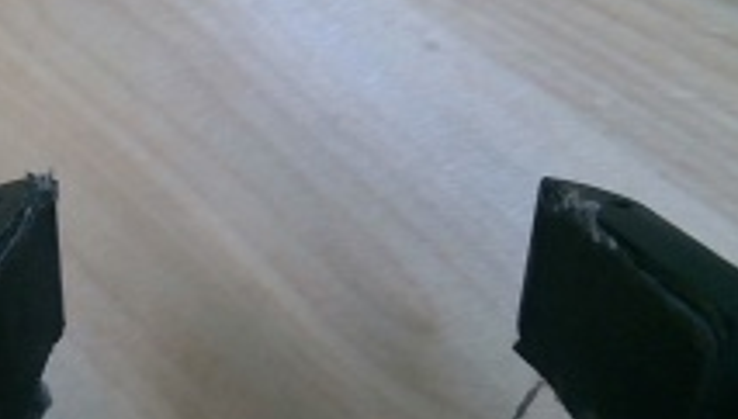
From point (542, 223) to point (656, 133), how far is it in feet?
0.195

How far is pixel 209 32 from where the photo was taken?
143 millimetres

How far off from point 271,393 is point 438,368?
0.028 m

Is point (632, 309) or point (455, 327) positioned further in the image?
point (455, 327)

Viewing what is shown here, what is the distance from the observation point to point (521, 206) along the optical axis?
5.52 inches

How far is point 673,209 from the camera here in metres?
0.143

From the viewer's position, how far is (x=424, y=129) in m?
0.142

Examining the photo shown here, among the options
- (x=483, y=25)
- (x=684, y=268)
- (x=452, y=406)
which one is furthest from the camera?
(x=483, y=25)

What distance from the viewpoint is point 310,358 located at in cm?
12.8

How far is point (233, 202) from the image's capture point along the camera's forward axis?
13.4 centimetres

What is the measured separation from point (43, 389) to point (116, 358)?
0.013 meters

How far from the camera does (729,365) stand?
0.240ft

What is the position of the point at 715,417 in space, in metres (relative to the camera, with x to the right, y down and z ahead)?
(0.031, 0.019, 0.075)

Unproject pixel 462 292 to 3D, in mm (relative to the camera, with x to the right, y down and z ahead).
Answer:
(15, 14, 134)

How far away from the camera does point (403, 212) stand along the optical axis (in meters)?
0.137

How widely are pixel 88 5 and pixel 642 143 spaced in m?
0.108

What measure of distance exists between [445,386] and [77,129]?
0.080 meters

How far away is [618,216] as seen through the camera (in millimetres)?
90

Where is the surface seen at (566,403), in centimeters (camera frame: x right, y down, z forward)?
(2.3, 2.3, 9.6)

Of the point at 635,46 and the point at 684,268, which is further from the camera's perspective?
the point at 635,46

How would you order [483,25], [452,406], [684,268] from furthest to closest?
[483,25], [452,406], [684,268]

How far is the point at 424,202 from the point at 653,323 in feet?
0.204

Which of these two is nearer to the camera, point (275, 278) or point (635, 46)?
point (275, 278)
